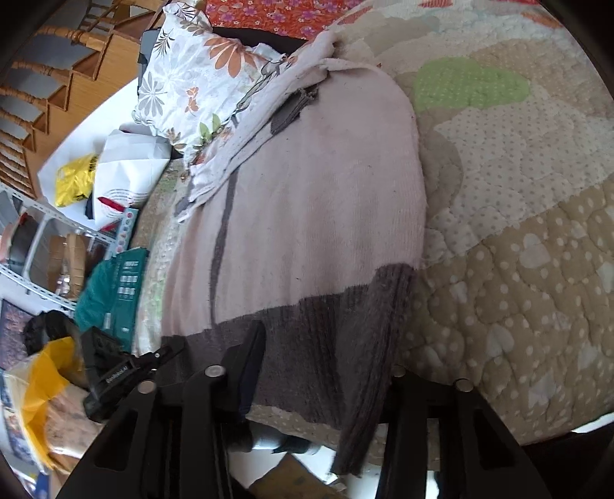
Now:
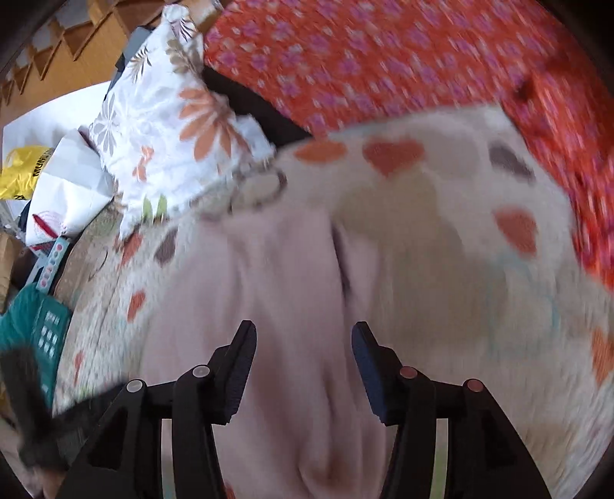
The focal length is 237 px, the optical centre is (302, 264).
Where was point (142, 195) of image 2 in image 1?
[197, 124]
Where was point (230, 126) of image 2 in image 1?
[248, 52]
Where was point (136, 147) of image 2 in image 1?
[183, 93]
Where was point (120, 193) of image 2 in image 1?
[177, 135]
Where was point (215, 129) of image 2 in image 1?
[239, 54]
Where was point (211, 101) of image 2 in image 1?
[228, 41]
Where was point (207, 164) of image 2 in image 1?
[241, 77]
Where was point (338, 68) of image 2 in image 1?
out of view
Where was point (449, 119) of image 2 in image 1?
out of view
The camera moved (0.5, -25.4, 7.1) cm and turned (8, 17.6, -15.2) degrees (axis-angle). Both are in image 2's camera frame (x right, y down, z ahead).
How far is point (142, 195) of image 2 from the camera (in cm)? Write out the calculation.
Same point in image 1: (197, 124)
Lens distortion: too large to triangulate
Estimated depth: about 40.4 cm
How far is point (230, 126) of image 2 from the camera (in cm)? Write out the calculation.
Same point in image 1: (248, 52)
Lens distortion: too large to triangulate
Estimated depth: about 34.7 cm
